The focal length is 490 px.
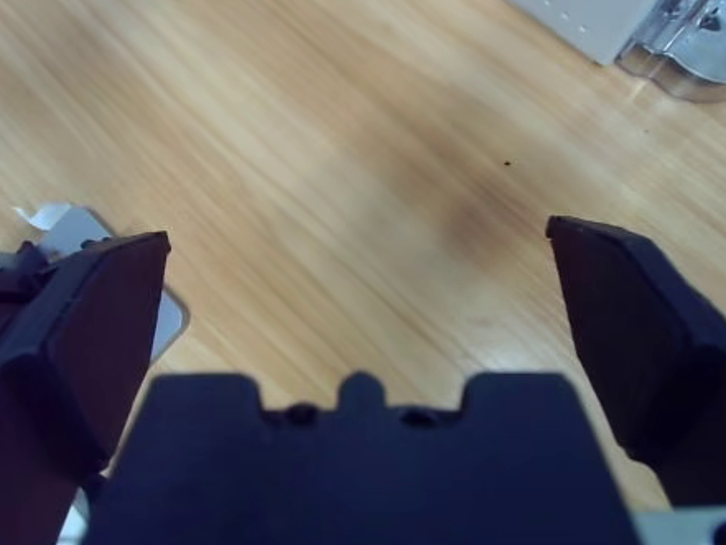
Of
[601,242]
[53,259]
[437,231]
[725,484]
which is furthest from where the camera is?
[53,259]

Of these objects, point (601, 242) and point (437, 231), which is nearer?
point (601, 242)

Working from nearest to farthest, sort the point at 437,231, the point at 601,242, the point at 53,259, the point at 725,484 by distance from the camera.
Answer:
the point at 725,484
the point at 601,242
the point at 437,231
the point at 53,259

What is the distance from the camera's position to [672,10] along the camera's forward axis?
218 mm

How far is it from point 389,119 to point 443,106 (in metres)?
0.033

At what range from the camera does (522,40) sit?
28.4 centimetres

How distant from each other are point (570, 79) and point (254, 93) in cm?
19.0

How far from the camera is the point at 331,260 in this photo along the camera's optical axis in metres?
0.291

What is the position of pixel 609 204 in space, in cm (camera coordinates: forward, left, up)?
(27.0, -13.6, 3.7)

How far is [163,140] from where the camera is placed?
1.032ft

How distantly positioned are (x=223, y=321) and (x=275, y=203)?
7.9 cm

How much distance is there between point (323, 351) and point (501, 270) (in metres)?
0.112

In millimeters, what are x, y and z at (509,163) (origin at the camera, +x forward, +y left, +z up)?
(281, -84, 63)

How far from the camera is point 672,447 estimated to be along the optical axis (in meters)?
0.081

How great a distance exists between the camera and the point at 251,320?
0.296m

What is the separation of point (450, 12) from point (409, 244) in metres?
0.144

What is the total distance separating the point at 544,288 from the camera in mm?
272

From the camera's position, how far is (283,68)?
306 mm

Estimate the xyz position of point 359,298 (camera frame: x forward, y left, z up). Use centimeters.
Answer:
(28.7, 0.2, -1.5)

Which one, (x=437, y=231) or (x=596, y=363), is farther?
(x=437, y=231)

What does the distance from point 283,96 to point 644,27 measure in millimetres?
200

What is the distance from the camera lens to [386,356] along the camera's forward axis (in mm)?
282

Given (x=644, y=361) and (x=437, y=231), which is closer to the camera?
(x=644, y=361)
